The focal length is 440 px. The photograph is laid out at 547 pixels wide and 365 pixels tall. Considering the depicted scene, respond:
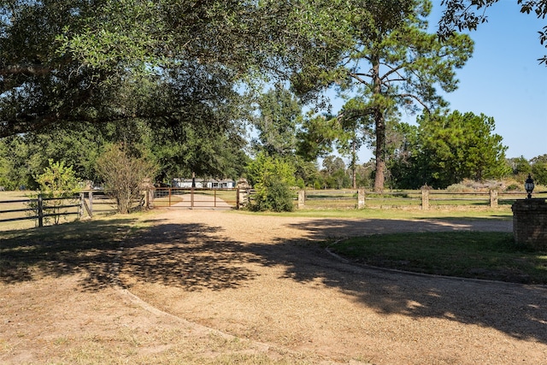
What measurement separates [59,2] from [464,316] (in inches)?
337

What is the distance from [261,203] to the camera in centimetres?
2589

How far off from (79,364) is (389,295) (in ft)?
14.9

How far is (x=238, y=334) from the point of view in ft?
16.9

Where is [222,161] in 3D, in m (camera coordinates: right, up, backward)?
(-6.11, 2.46, -52.97)

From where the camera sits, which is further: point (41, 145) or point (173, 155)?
point (173, 155)

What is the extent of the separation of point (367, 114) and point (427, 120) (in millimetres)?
4476

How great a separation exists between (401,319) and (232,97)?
22.0 ft

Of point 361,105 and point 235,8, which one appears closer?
point 235,8

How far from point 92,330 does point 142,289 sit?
2.17 metres

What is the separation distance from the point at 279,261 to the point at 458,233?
6.91 m

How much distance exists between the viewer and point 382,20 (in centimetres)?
987

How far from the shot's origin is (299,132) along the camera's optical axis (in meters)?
32.6

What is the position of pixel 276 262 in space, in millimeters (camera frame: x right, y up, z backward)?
(67, -1788, -9812)

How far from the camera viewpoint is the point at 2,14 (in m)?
8.92

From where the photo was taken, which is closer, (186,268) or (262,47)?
(262,47)

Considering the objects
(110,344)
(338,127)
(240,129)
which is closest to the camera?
(110,344)

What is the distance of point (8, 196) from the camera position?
60.8 metres

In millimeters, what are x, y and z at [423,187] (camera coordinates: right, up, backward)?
(16063, -549, -47219)

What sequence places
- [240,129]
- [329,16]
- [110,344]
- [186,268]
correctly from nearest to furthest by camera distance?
[110,344], [329,16], [186,268], [240,129]

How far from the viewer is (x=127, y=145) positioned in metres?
12.9

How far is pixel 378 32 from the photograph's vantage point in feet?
39.9

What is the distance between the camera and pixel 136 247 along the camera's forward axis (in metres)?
12.1
